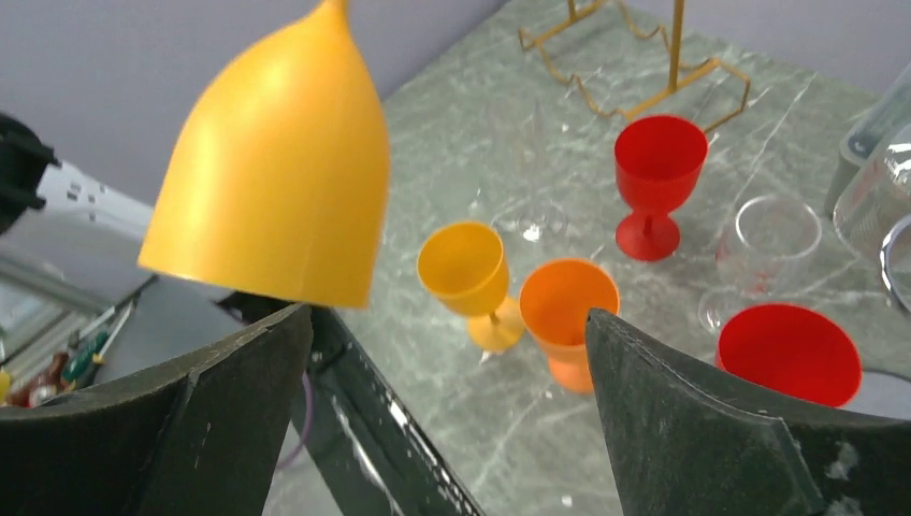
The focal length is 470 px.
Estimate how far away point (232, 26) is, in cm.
66.6
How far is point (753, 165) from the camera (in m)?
0.59
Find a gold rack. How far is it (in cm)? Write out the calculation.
Pixel: (533, 42)
Opposite edges: (520, 41), (741, 72)
Apparent size = sqrt((741 - 520)^2 + (72 - 41)^2) = 223 px
Physical size: about 36.3 cm
Distance from the camera = focal length * physical size / apparent size = 470 * 36.3 / 223 = 76.5 cm
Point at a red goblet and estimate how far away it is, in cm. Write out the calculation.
Pixel: (662, 144)
Opposite edges: (618, 188), (694, 188)
Apparent size = 694 - 618 = 76 px
Physical size: about 7.0 cm
Distance from the camera = focal length * physical size / apparent size = 470 * 7.0 / 76 = 43.3 cm
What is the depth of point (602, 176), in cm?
64.7
